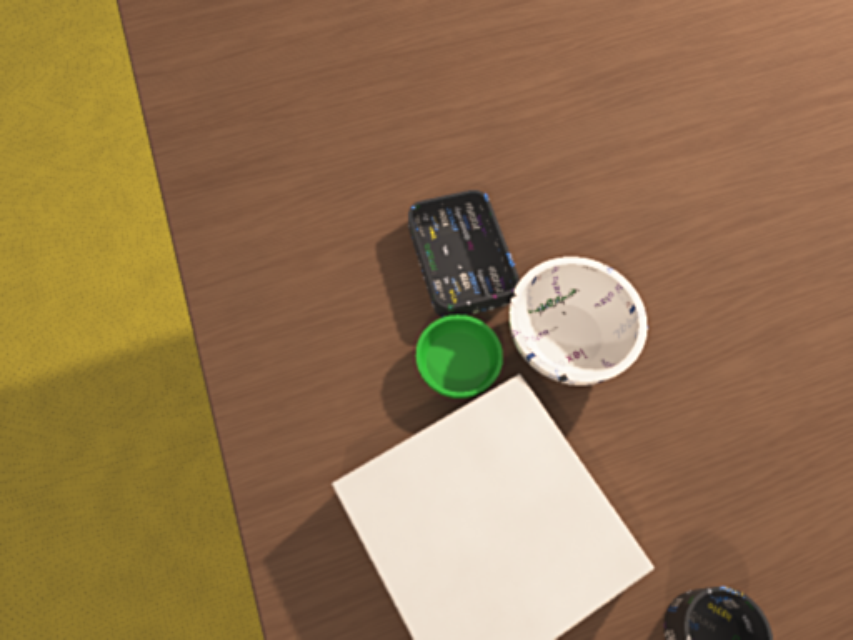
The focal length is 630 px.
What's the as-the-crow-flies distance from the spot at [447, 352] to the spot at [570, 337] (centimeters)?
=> 8.7 cm
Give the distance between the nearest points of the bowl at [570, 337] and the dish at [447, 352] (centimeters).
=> 1.0 cm
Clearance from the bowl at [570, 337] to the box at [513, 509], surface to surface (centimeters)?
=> 1.0 cm
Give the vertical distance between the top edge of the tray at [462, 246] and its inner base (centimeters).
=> 1.6 cm
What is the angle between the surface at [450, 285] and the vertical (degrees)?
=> 90°
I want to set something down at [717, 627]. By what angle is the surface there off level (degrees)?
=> 0°
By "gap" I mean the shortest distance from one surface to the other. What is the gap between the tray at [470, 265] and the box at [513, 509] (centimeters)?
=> 6.2 cm
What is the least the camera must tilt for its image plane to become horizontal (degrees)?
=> 25°
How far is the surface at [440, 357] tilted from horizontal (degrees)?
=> 0°
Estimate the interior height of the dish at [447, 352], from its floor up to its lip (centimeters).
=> 1.3 cm
